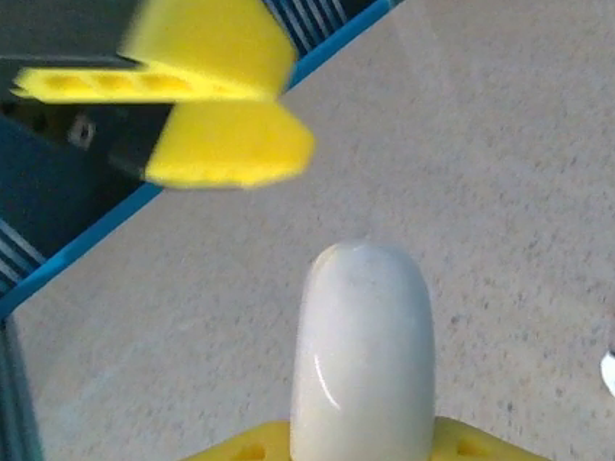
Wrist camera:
Which one's further back, the point at (256, 200) or the point at (504, 105)?
the point at (256, 200)
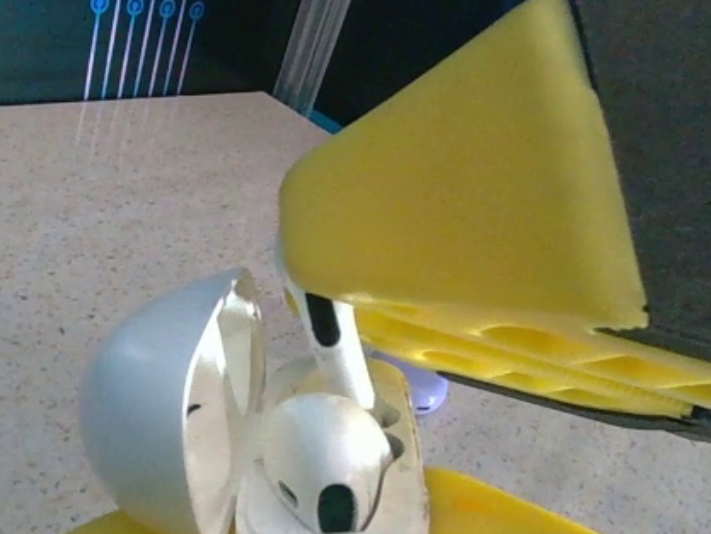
Which one's further back, the point at (541, 123) or the point at (597, 432)?
the point at (597, 432)
